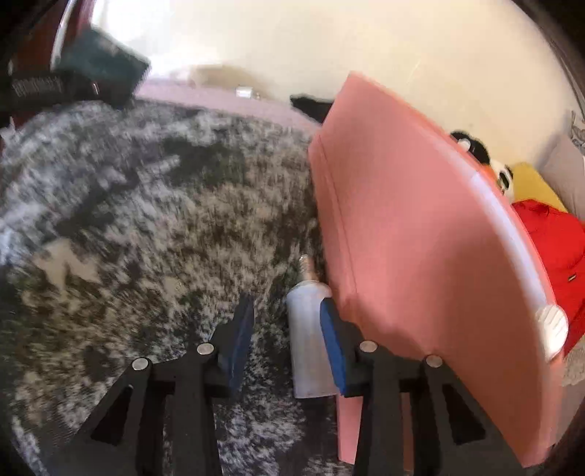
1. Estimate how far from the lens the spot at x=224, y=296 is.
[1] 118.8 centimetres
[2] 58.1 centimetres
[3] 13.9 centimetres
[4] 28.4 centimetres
3
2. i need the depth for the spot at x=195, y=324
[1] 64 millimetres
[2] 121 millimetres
2
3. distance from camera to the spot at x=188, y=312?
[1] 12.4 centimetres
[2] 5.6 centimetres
1
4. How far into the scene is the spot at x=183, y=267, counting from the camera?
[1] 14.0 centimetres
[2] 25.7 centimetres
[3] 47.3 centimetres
1
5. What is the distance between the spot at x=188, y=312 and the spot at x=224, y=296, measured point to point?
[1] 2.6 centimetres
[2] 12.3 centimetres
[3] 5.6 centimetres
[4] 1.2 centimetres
1
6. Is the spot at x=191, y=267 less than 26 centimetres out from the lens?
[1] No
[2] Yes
2
